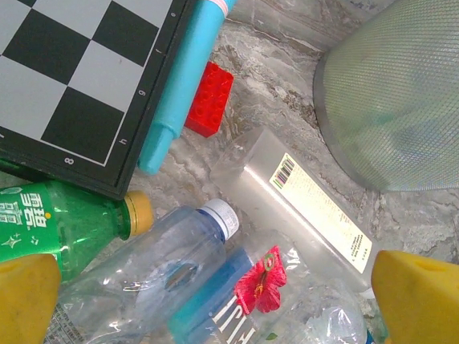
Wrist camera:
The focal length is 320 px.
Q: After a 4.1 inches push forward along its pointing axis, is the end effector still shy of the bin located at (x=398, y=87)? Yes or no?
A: Yes.
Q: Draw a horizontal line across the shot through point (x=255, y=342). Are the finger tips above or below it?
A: The finger tips appear above point (x=255, y=342) in the shot.
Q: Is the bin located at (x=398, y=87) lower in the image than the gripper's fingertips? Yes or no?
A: No.
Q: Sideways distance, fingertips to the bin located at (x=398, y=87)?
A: Compared with the fingertips, the bin located at (x=398, y=87) sits off to the side by 6.8 inches to the right.
